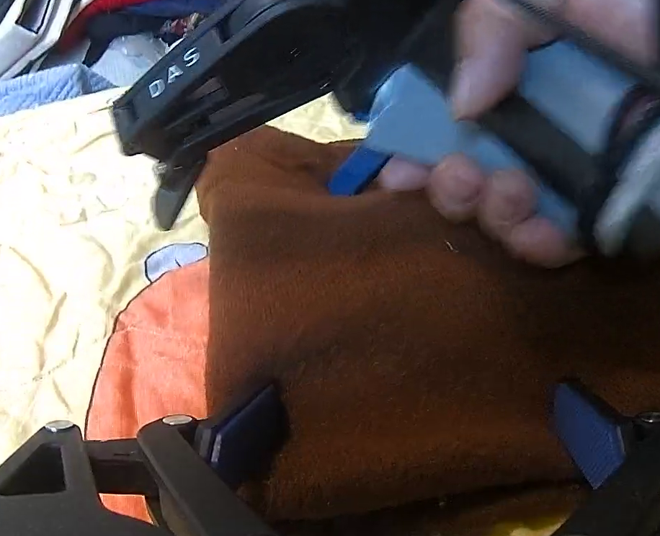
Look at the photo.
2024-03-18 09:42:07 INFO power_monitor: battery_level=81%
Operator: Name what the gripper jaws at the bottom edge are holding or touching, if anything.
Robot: Brown fabric
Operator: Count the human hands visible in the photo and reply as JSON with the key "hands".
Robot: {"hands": 1}
Operator: Please tell me the depth of point x=14, y=159 as seen from the camera.
Robot: approximately 43.6cm
Operator: Which is closer to where the photo was taken from, point x=168, y=284 or point x=114, y=36?
Robot: point x=168, y=284
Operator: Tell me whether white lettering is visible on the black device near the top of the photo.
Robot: Yes, there is white lettering on the black device.
Operator: Give me the depth of point x=135, y=229.
Robot: approximately 29.7cm
Operator: I want the one farther from the camera, point x=188, y=244 or the brown sweater at x=496, y=346.
Robot: point x=188, y=244
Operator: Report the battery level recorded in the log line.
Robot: The battery level recorded is 81%.
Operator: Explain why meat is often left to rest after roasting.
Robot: Resting lets the juices settle back through the meat, so less runs out when it is carved.
